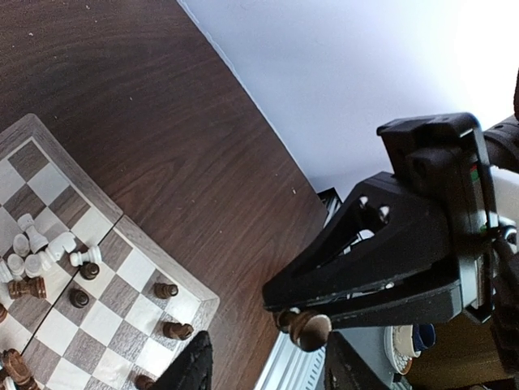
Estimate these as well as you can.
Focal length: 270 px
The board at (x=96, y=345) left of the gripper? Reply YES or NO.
YES
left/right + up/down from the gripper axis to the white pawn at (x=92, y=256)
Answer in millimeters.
It's 147 mm left and 33 mm down in the gripper's frame.
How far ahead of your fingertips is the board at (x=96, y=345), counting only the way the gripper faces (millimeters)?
Looks like 49 mm.
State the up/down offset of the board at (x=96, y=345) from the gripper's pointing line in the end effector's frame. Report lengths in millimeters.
Should be 97 mm down.
